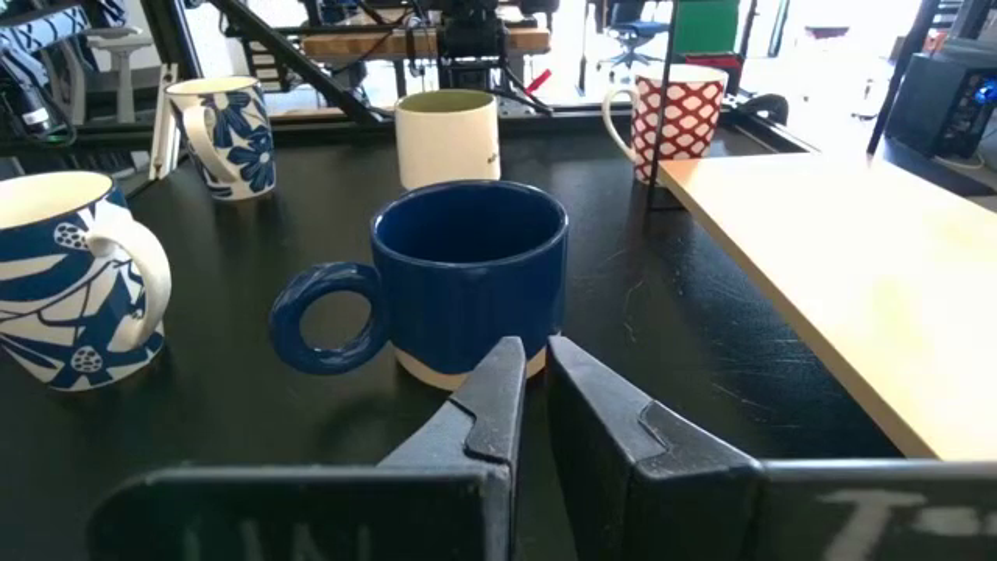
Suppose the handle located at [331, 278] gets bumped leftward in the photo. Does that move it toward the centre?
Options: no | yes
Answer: no
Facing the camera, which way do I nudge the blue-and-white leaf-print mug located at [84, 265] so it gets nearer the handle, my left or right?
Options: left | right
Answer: left
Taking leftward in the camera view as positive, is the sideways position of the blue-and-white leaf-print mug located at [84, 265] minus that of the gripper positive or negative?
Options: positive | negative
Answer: positive
